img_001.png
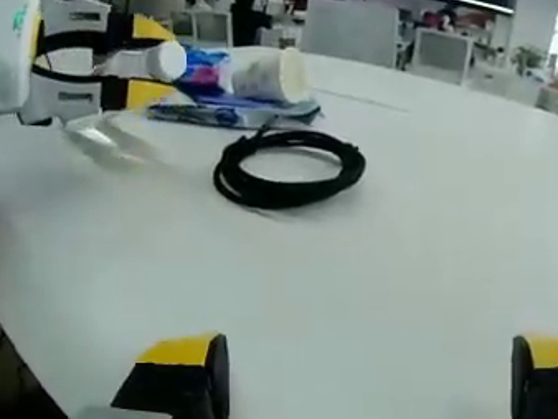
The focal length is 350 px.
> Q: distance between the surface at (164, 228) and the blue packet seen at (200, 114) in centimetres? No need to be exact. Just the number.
20
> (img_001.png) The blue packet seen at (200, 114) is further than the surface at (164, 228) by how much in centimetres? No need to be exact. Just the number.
17
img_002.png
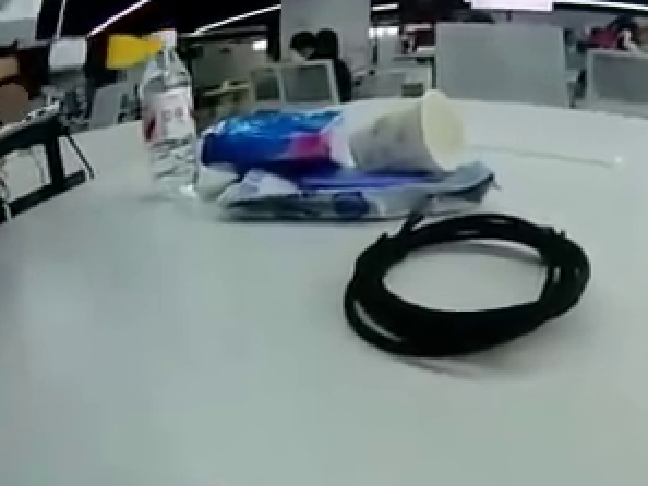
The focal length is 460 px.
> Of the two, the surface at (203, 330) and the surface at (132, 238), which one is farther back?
surface at (132, 238)
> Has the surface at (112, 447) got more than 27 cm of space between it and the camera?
no
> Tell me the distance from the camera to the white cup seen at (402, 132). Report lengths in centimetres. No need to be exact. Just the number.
37
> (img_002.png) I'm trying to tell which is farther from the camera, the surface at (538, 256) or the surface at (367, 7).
surface at (367, 7)
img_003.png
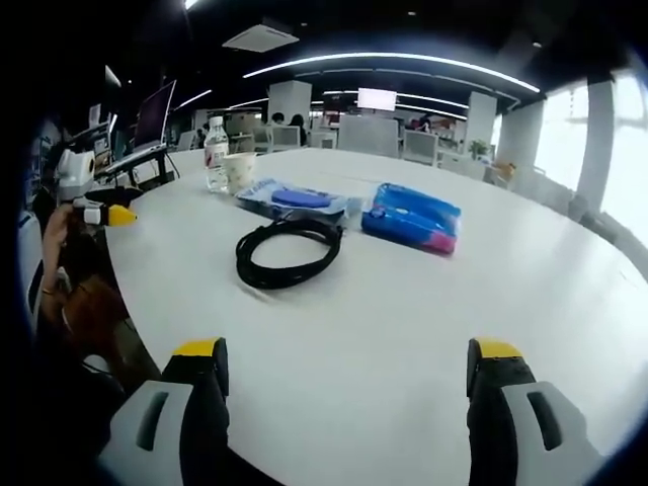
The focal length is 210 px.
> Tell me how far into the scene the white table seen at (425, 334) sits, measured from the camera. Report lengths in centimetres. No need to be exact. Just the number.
16
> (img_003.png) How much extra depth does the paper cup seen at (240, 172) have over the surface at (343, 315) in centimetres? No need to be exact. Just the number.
20
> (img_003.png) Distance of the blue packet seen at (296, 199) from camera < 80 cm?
yes
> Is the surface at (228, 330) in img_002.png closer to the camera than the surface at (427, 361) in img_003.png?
no
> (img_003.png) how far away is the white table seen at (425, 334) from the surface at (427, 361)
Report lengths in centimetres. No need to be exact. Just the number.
3
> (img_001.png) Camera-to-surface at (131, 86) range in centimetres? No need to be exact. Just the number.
24
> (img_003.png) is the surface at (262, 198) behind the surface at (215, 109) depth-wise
no
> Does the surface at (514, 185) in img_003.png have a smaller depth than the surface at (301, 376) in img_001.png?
no
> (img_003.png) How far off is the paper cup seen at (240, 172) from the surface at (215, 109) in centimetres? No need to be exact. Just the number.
596
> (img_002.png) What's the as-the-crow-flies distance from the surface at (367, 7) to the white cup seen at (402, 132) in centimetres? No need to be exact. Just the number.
567
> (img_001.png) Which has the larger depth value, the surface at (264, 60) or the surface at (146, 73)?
surface at (264, 60)
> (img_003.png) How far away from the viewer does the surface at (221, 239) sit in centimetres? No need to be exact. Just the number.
26
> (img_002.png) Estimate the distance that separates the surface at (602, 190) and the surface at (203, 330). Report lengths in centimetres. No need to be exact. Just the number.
35
